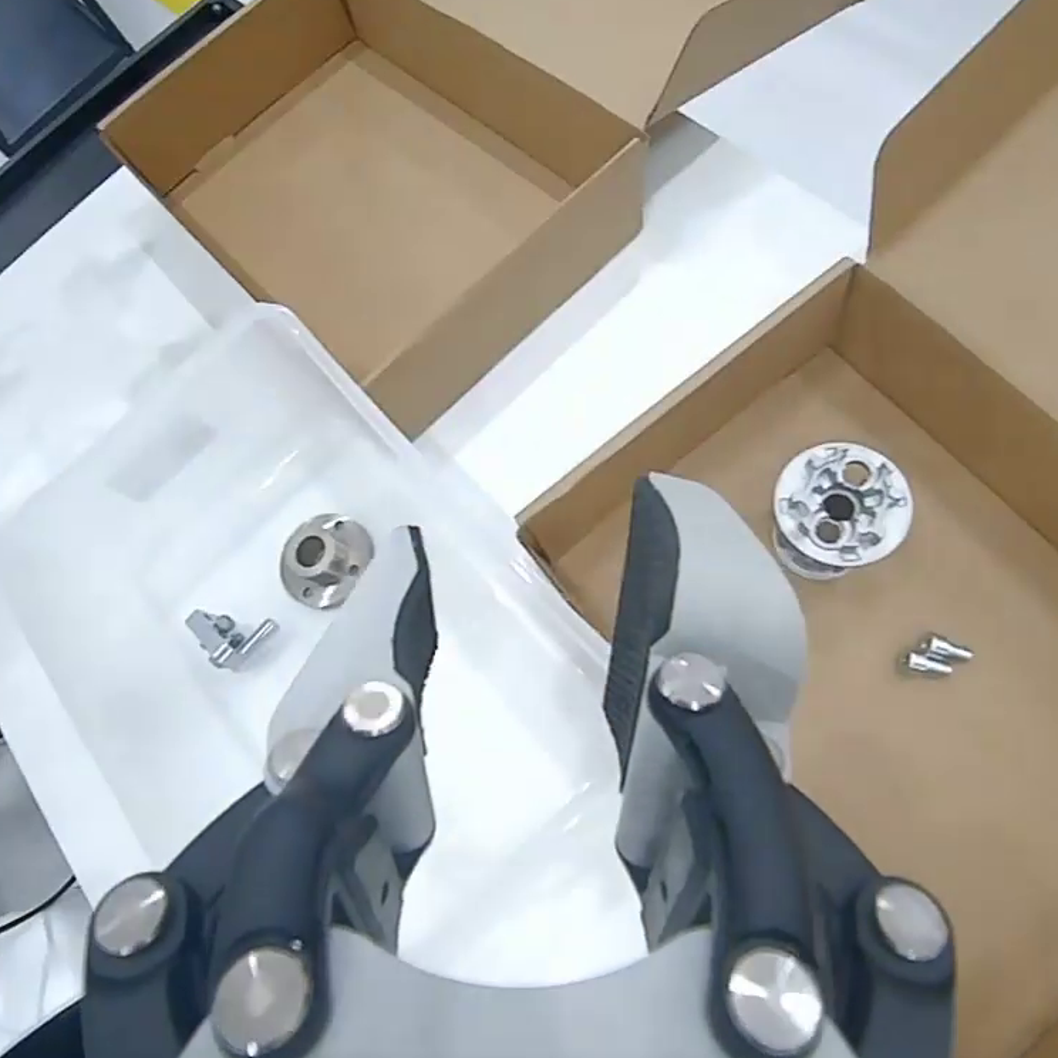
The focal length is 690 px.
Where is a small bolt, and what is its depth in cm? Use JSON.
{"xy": [939, 650], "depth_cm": 31.9}
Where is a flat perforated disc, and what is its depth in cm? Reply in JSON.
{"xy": [843, 501], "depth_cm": 30.2}
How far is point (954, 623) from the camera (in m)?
0.33
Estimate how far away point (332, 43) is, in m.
0.52
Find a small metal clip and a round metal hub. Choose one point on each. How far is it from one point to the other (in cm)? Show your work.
Small metal clip: pixel (226, 639), depth ≈ 38.1 cm
Round metal hub: pixel (317, 560), depth ≈ 40.2 cm
Gap in the image plane ≈ 6.0 cm
Depth gap = 40.2 - 38.1 = 2.1 cm
Straight-line distance = sqrt(gap in the image plane^2 + depth gap^2) = sqrt(6.0^2 + 2.1^2) = 6.4 cm
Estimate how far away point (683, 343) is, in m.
0.41
